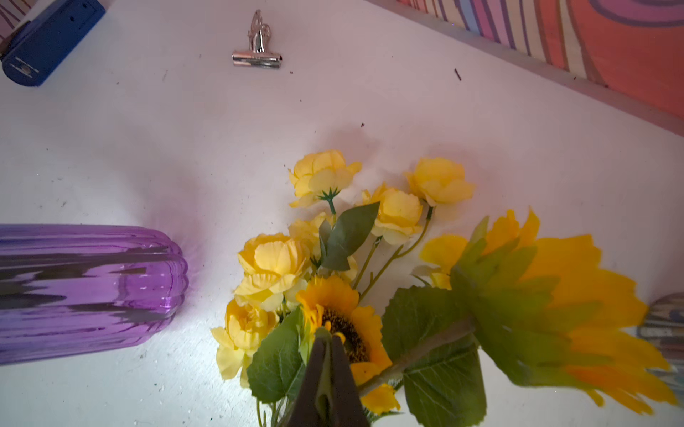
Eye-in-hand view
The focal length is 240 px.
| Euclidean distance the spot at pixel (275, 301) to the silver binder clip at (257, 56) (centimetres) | 27.3 |
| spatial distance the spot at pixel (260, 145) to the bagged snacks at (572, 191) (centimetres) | not in this picture |
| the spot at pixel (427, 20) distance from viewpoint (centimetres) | 27.6 |
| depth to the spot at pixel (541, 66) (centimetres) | 25.3 |
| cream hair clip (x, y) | no cream hair clip in view |
